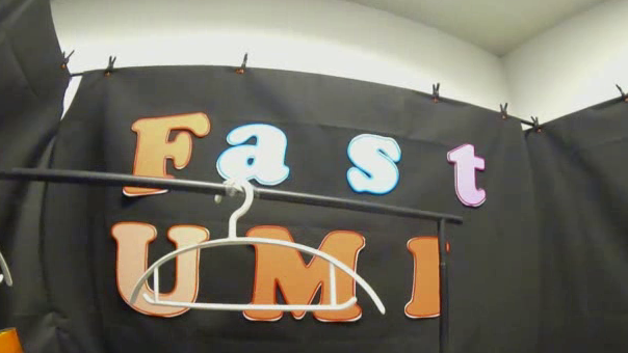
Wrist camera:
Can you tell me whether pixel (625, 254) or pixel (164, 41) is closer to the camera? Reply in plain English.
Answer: Out of pixel (625, 254) and pixel (164, 41), closest to the camera is pixel (625, 254).
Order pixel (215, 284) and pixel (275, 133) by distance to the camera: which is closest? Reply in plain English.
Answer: Between pixel (215, 284) and pixel (275, 133), the one closer to the camera is pixel (215, 284).
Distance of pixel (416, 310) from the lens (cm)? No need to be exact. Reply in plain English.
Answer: The distance between the lens and pixel (416, 310) is 100 cm.
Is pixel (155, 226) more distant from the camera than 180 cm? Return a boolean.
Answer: false
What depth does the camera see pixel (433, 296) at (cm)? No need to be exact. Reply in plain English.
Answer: Pixel (433, 296) sits 103 cm from the camera.
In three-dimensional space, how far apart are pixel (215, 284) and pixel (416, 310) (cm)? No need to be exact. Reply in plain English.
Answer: From pixel (215, 284) to pixel (416, 310) it is 67 cm.
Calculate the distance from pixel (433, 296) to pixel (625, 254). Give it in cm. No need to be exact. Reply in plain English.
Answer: Pixel (433, 296) and pixel (625, 254) sit about 79 cm from each other.
